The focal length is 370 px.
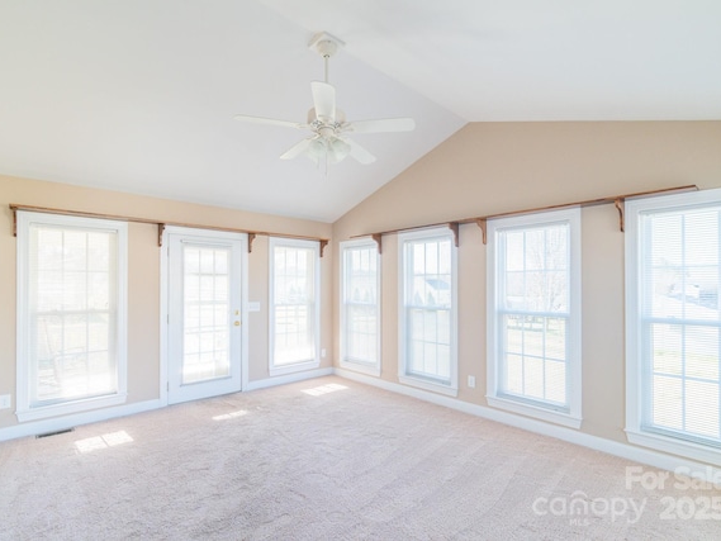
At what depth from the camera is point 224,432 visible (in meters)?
3.65

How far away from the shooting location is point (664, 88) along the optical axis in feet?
8.03

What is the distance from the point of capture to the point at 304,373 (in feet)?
18.8

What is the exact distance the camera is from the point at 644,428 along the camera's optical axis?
315 centimetres

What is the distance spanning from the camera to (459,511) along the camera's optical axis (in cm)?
245

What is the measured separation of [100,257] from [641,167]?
5.29 meters

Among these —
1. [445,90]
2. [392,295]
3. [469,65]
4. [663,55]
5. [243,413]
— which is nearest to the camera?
[663,55]

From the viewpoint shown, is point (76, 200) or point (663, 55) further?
point (76, 200)

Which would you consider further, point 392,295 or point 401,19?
point 392,295

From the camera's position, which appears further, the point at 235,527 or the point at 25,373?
the point at 25,373

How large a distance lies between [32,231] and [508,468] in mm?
4860

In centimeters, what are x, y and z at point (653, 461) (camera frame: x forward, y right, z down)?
(307, 235, 154)

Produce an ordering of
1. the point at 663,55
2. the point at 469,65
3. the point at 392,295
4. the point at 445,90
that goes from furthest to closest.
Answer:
the point at 392,295 → the point at 445,90 → the point at 469,65 → the point at 663,55

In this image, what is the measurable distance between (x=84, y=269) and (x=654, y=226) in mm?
5430

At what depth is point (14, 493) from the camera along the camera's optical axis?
2557 millimetres

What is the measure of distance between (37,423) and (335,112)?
409cm

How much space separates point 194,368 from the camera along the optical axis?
465 centimetres

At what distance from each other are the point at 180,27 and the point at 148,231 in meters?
2.54

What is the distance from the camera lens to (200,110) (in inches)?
128

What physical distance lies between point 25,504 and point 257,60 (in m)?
3.51

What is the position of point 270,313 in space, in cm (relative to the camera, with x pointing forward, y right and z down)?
(538, -131, 62)

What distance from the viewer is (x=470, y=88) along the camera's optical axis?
317cm

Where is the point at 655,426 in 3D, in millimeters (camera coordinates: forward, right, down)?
(3128, 2414, 1277)
